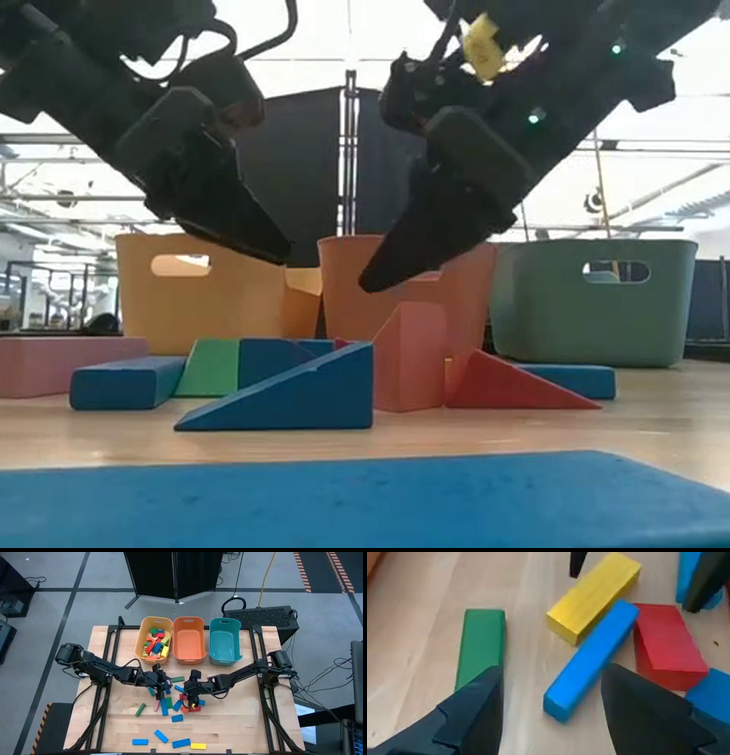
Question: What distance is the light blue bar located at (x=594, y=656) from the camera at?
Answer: Approximately 7.0 inches.

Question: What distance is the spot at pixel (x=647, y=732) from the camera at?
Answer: Approximately 3.1 inches.

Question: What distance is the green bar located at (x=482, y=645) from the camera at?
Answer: Approximately 7.4 inches.

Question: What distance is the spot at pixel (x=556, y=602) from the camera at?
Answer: Approximately 8.7 inches.

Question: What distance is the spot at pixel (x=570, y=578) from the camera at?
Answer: Approximately 9.1 inches.

